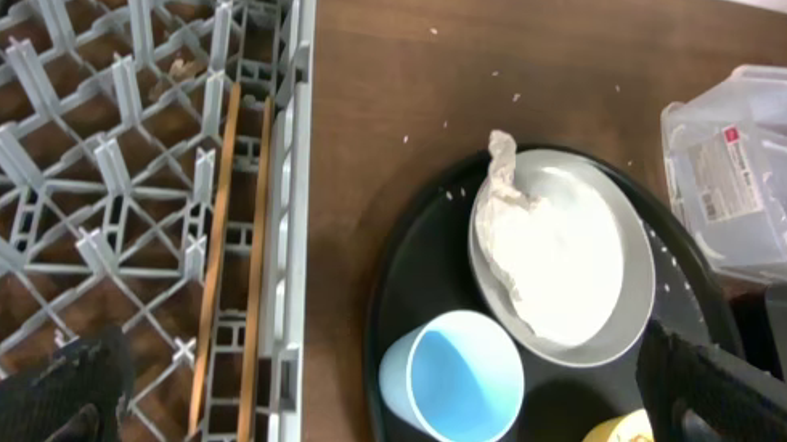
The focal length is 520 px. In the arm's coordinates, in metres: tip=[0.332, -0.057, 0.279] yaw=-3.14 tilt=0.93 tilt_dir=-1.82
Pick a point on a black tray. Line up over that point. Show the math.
Black tray: pixel (424, 286)
Where the gripper would land: (246, 387)
Offset right in the image ≈ 0.130 m
Offset up in the image ≈ 0.078 m
Image right, in the arm's axes = (cos(yaw), sin(yaw)) = (cos(-3.14), sin(-3.14)) = (-1.000, -0.002)
Image up, in the arm's axes = (-sin(yaw), cos(yaw)) = (0.002, -1.000)
Move = offset right × image right + offset up × image up = 0.130 × (-1.000, -0.002) + 0.078 × (0.002, -1.000) = (-0.130, -0.078) m
Target = tip + move = (0.332, -0.057) + (-0.130, -0.078) = (0.202, -0.135) m
Distance to move = √((-0.130)² + (-0.078)²) = 0.152 m
Lined up to begin with (within 0.02 m)? 0.152 ≥ 0.02, so no
